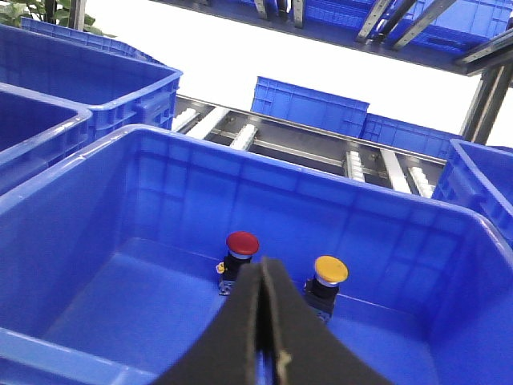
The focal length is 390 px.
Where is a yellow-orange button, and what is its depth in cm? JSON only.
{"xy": [330, 268], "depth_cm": 43.8}
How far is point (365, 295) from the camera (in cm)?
51.1
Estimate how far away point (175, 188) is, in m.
0.495
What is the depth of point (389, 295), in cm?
50.5
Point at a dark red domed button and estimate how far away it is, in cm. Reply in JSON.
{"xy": [241, 242], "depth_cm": 45.3}
